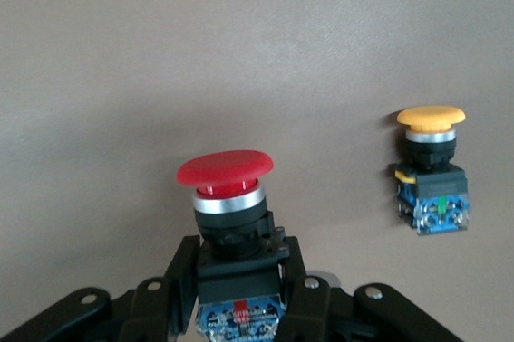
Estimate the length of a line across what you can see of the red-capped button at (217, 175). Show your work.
Actual size ≈ 3.7 cm
Edge pixels: (178, 182), (272, 166)
Size in pixels = sqrt((272 - 178)^2 + (182 - 166)^2) = 95 px
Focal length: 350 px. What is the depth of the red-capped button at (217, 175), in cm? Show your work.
Depth = focal length * actual size / size in pixels = 350 * 3.7 / 95 = 13.6 cm
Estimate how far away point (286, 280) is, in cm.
12.5
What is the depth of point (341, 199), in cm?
24.2
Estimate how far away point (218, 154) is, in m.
0.158
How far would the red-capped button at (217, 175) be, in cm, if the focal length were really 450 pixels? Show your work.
Depth = focal length * actual size / size in pixels = 450 * 3.7 / 95 = 17.5 cm
